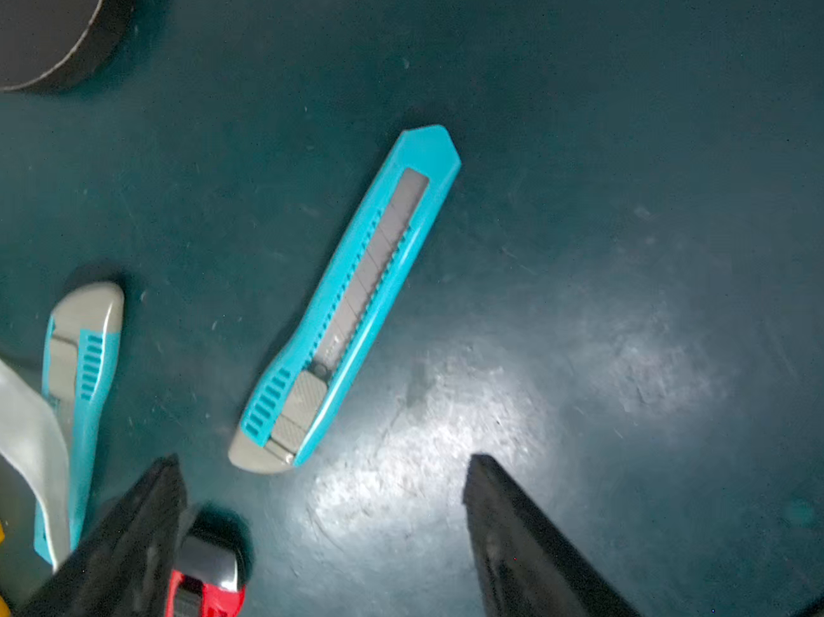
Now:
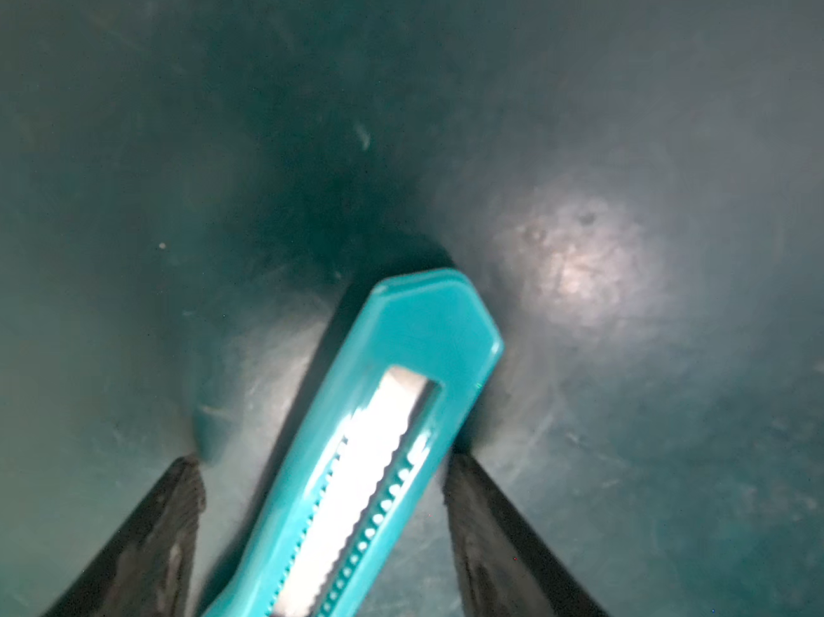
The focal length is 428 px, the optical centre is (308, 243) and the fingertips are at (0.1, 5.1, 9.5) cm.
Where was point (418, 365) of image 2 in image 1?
[420, 167]
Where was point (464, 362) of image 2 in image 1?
[442, 168]
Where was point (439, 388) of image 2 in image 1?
[430, 182]
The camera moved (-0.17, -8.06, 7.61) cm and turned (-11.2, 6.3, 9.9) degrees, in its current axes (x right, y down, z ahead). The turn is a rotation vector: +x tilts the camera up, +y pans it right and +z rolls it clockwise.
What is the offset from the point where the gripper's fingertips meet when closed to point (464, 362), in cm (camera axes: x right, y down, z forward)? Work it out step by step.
Match in image 1: (442, 168)
Lens distortion: small
With the camera's turn undone = (442, 168) rotated by (11.2, -6.3, -9.9) degrees = (376, 62)
Disparity in y = 62 - 362 = -300 px
Pixels from centre = 62 - 243 = -181 px
Depth = (focal length * move down - pixels from centre * move ahead) / disparity = (428 * (-8.06) - (-181) * 7.61) / (-300) = (-3449.68 - (-1377.41)) / (-300) = -2072.27 / (-300) = 6.9 cm
Right of the camera = (x - centre x) * depth / focal length = (464 - 308) * 6.9 / 428 = 2.5 cm
Down from the camera = (y - centre y) * depth / focal length = (362 - 243) * 6.9 / 428 = 1.9 cm
From the fingertips = (right, down, depth) - fingertips = (2.5, 1.9, 6.9) - (0.1, 5.1, 9.5) = (2.4, -3.2, -2.6) cm
Is that point where the fingertips would close? no
